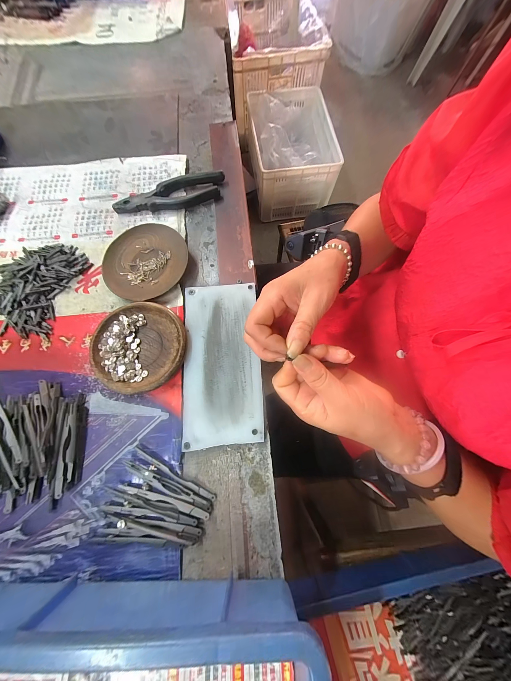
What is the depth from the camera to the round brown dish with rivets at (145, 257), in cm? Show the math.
Opposite edges: (102, 262), (188, 262)
Real span parallel to the image plane: about 12.0 cm
Span in pixels = 188 - 102 = 86 px
Focal length: about 220 px
Distance from the camera = focal length * real span / span in pixels = 220 * 12.0 / 86 = 30.7 cm
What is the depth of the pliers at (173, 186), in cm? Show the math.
Opposite edges: (113, 209), (225, 180)
Real span parallel to the image plane: about 17.6 cm
Span in pixels = sqrt((225 - 113)^2 + (209 - 180)^2) = 116 px
Distance from the camera = focal length * real span / span in pixels = 220 * 17.6 / 116 = 33.4 cm
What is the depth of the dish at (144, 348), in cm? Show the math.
Opposite edges: (89, 348), (186, 348)
Real span parallel to the image plane: about 12.0 cm
Span in pixels = 186 - 89 = 97 px
Distance from the camera = focal length * real span / span in pixels = 220 * 12.0 / 97 = 27.2 cm
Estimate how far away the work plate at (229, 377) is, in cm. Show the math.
Opposite edges: (217, 285), (224, 445)
Real span parallel to the image plane: about 19.8 cm
Span in pixels = sqrt((224 - 217)^2 + (445 - 285)^2) = 160 px
Distance from the camera = focal length * real span / span in pixels = 220 * 19.8 / 160 = 27.2 cm
